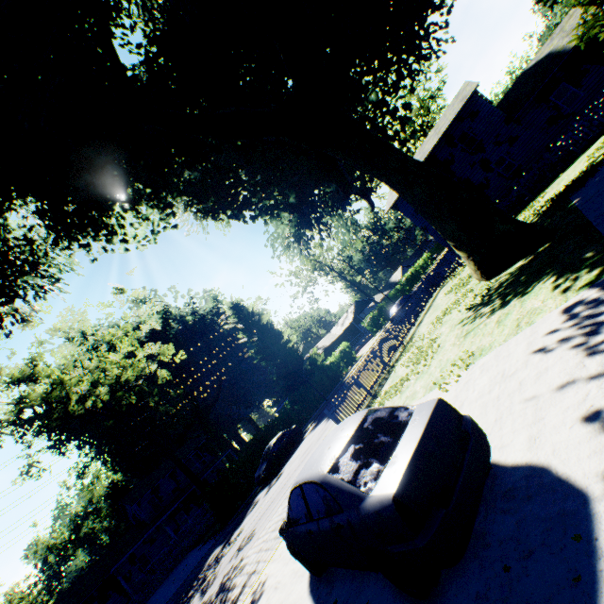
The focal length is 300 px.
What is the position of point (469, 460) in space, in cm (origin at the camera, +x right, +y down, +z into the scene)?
(192, 181, 346)

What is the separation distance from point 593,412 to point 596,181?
35.6ft

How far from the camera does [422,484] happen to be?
10.5 feet

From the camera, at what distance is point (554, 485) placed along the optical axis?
10.1 ft

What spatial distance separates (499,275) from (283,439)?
60.3 ft

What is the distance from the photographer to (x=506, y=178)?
942 inches

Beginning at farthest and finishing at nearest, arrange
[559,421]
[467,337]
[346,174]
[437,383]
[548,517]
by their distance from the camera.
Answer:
[346,174]
[467,337]
[437,383]
[559,421]
[548,517]

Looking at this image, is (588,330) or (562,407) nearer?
(562,407)

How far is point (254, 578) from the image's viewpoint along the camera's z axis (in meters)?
8.37

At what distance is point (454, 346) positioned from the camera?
9344mm

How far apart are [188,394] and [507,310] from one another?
52.6 m

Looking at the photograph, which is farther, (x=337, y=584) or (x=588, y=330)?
(x=337, y=584)

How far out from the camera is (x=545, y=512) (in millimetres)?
2939

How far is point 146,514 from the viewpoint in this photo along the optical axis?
35.5 meters

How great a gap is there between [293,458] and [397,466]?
60.3ft

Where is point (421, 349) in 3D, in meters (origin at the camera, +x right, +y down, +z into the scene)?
(5.08, 2.03, 12.86)

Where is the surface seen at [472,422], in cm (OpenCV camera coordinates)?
(219, 154, 388)

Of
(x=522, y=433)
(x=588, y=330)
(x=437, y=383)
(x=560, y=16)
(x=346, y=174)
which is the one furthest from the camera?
(x=560, y=16)

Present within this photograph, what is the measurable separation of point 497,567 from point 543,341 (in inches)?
152

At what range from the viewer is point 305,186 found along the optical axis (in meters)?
20.0

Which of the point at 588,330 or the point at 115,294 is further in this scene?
the point at 115,294

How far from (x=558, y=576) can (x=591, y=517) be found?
56 cm

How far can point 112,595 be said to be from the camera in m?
30.4
